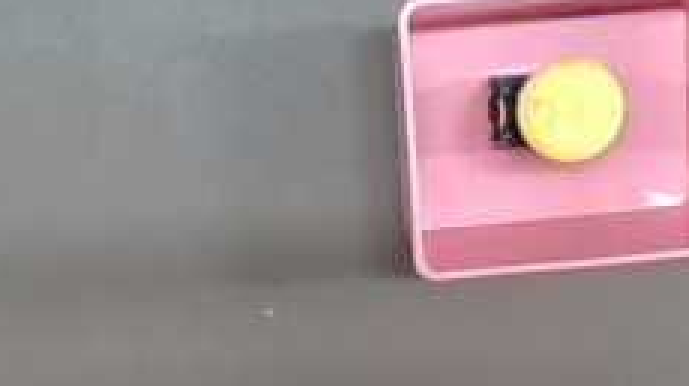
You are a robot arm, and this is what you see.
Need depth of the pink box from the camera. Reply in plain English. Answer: 481mm, roughly.
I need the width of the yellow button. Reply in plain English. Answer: Around 39mm, I'd say.
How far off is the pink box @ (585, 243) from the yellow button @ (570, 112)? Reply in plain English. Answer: Roughly 72mm.
